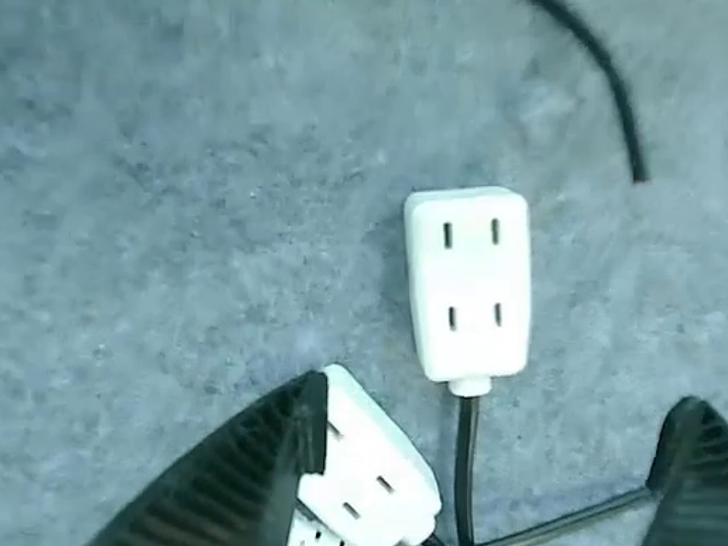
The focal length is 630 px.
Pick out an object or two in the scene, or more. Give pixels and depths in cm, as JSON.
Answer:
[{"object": "white socket block", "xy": [469, 284], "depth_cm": 16.0}]

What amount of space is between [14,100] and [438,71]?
108 mm

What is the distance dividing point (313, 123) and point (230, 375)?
0.244 feet

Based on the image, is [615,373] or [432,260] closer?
[432,260]

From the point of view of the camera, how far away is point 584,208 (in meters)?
0.180

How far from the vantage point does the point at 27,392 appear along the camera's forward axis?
17.9 centimetres

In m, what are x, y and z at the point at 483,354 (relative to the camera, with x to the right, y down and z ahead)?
(0.031, 0.021, 0.164)

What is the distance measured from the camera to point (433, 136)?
0.172 meters

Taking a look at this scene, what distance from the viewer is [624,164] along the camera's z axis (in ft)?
0.584

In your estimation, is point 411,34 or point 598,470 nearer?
point 411,34

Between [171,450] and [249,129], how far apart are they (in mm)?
94

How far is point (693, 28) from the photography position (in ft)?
0.564

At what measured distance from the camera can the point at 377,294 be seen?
18.0 cm

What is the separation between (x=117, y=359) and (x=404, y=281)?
3.24 inches

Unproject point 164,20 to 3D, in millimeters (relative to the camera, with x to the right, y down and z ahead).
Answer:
(-50, -63, 162)

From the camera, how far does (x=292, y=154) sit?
0.170 metres

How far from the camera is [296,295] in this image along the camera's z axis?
0.178 metres
